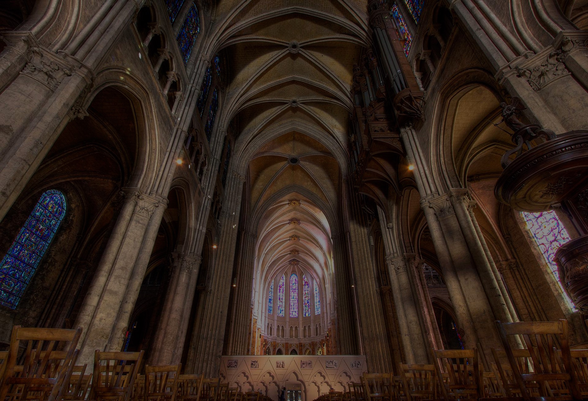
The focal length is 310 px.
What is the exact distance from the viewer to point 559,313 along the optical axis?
11055 mm

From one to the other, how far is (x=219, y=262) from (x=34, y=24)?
37.9 feet

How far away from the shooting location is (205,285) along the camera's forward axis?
1388cm

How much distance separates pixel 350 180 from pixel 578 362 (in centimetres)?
1433

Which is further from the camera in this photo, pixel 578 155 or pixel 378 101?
pixel 378 101

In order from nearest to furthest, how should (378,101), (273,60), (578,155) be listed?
(578,155) → (378,101) → (273,60)

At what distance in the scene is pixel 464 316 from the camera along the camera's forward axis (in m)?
6.50

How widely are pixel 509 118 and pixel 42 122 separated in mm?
6843

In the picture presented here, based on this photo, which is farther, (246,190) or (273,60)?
(246,190)

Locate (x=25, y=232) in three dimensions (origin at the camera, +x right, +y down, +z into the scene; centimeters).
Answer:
(-1044, 126, 1200)

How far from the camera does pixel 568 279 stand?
5410 millimetres

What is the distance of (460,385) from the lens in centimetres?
320

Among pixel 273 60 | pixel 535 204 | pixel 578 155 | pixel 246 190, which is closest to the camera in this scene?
pixel 578 155

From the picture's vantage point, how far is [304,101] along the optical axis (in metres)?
19.5

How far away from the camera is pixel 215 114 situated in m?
15.6

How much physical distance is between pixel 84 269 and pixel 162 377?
43.1 feet

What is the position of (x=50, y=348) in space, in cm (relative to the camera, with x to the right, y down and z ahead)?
(-209, 127, 265)

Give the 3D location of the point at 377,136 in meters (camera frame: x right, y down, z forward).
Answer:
(2.62, -2.02, 9.72)

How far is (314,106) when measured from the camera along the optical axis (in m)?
19.9

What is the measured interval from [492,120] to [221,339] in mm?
12972

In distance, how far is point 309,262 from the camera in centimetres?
3753

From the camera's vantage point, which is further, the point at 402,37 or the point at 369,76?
the point at 369,76

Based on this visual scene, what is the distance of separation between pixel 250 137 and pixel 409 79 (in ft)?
39.5
